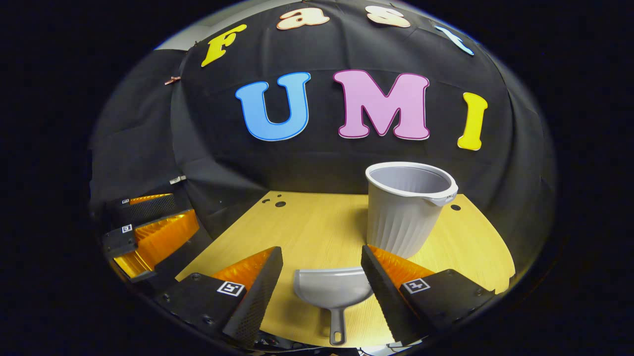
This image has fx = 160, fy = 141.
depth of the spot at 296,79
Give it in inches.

about 18.2 in

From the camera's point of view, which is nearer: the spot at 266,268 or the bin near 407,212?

the spot at 266,268

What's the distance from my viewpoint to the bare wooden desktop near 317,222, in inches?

about 22.8 in

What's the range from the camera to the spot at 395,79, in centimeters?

about 39.2 cm

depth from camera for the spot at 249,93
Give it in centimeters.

about 50.7 cm

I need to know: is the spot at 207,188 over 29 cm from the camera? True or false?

true

